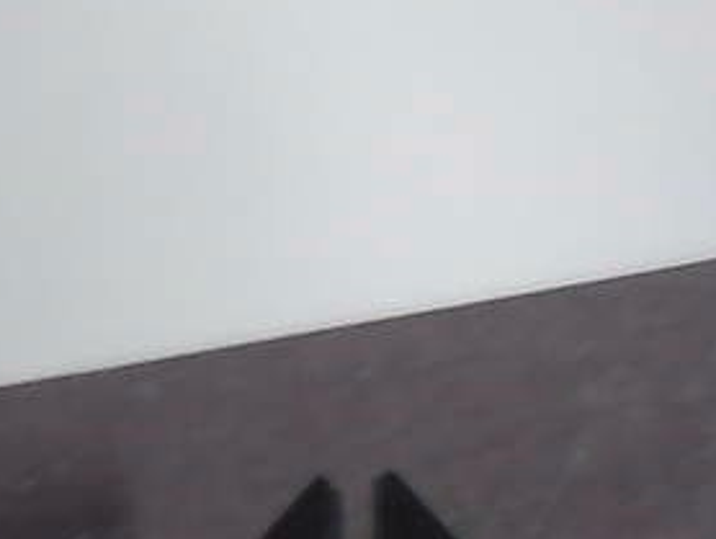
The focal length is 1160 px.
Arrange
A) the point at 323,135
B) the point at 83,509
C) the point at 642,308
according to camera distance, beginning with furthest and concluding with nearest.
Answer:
1. the point at 642,308
2. the point at 323,135
3. the point at 83,509

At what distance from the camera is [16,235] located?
2.348 feet

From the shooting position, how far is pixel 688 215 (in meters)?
0.809

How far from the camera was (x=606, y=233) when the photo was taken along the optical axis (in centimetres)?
80.2

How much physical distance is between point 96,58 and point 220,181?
0.108 m

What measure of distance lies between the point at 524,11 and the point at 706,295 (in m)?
0.233

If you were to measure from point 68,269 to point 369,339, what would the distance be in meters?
0.200

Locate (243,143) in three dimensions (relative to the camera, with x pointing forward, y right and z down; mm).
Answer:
(722, -72, -79)

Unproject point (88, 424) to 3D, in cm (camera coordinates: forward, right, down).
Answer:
(69.8, -16.1, 9.3)

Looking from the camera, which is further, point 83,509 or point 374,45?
point 374,45

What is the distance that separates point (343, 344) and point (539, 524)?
23.8 centimetres

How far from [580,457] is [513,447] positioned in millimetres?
36

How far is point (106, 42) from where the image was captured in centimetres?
68.0

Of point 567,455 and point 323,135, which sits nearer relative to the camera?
point 567,455

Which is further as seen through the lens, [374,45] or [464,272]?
[464,272]

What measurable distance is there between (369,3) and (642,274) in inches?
11.22

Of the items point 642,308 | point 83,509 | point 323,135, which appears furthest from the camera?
point 642,308

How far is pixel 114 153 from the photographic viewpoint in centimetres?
70.8

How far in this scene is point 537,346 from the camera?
741 millimetres

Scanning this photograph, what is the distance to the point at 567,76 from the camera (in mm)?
748

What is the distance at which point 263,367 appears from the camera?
74.8cm

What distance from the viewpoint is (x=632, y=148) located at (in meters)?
0.778

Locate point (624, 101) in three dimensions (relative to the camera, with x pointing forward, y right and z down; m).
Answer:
(0.764, 0.176, -0.111)
